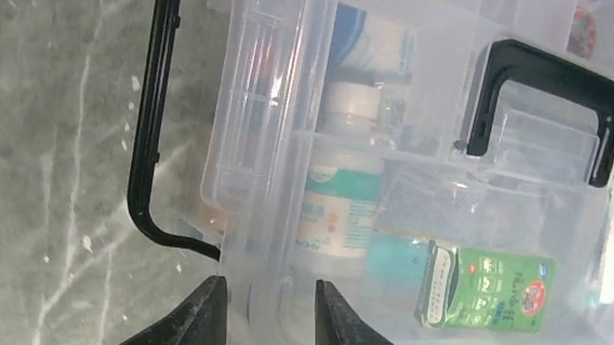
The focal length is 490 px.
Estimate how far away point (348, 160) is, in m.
0.155
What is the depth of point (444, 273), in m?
0.176
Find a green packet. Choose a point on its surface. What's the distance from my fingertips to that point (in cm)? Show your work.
Where the fingertips would meet: at (296, 292), depth ≈ 14.9 cm
Green packet: at (473, 286), depth ≈ 18.2 cm
Forward = object depth − fingertip depth = 18.2 − 14.9 = 3.3 cm
Right of the fingertips ≈ 6.6 cm
Down from the fingertips ≈ 0.2 cm
Distance = √(forward² + right² + down²) = √(3.3² + 6.6² + 0.2²) = 7.4 cm
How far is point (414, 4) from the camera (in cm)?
14.9
